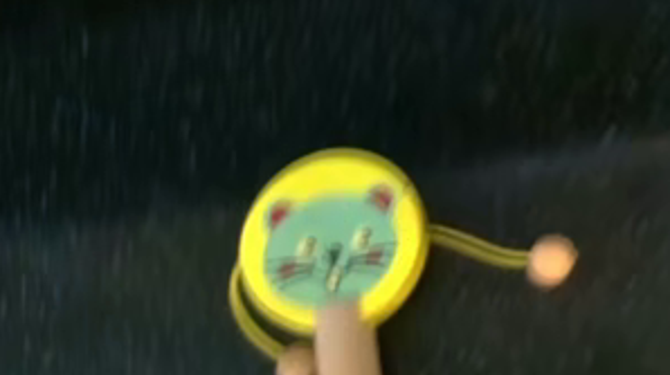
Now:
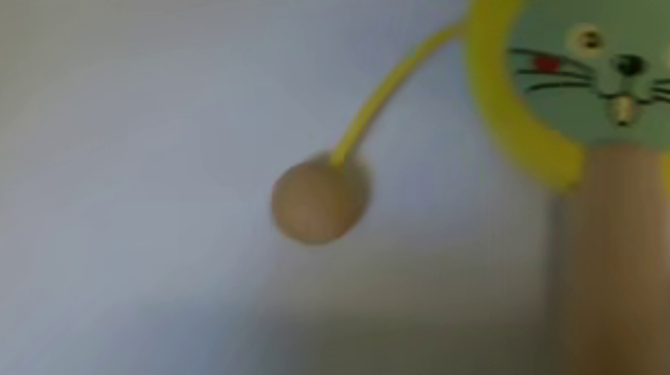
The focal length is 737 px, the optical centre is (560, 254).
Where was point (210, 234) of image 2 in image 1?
out of view
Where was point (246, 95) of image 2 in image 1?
out of view
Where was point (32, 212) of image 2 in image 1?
out of view
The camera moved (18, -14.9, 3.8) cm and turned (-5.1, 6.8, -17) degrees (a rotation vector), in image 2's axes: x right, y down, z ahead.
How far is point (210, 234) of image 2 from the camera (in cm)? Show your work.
In image 1: out of view, so can't triangulate
Depth by eye ≈ 14.0 cm
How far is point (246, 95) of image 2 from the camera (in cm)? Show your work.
In image 1: out of view, so can't triangulate
Depth by eye ≈ 14.5 cm
